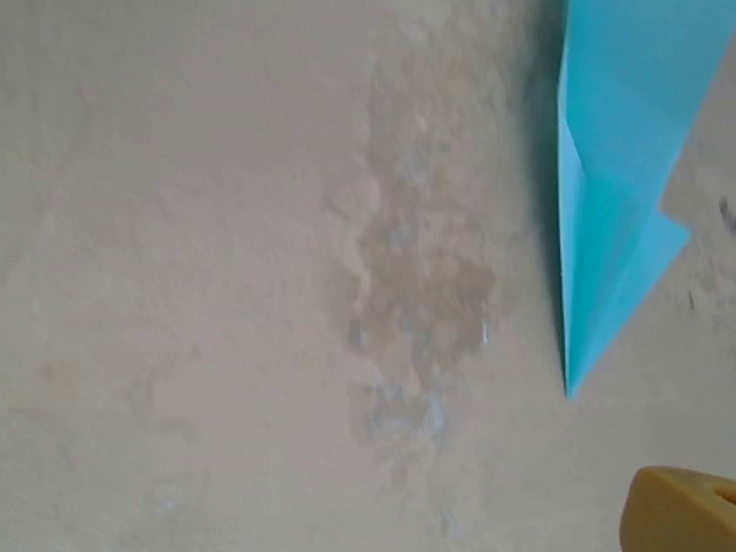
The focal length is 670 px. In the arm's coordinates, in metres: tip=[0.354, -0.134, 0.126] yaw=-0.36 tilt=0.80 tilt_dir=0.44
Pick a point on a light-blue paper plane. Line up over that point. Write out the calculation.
Light-blue paper plane: at (650, 25)
Going straight down, the gripper lands at: (50, 411)
Error right in the picture ~ 0.246 m
Error up in the picture ~ 0.157 m
Picture right, in the arm's axes = (cos(yaw), sin(yaw)) = (cos(-0.36), sin(-0.36)) = (0.936, -0.352)
Picture up, in the arm's axes = (-sin(yaw), cos(yaw)) = (0.352, 0.936)
Move = error right * picture right + error up * picture up = 0.246 * (0.936, -0.352) + 0.157 * (0.352, 0.936) = (0.286, 0.060) m
Target = tip + move = (0.354, -0.134) + (0.286, 0.060) = (0.640, -0.074) m
Length of the move = sqrt(0.286**2 + 0.060**2) = 0.292 m
Lined up before moving (within 0.02 m)? 0.292 >= 0.02, so no
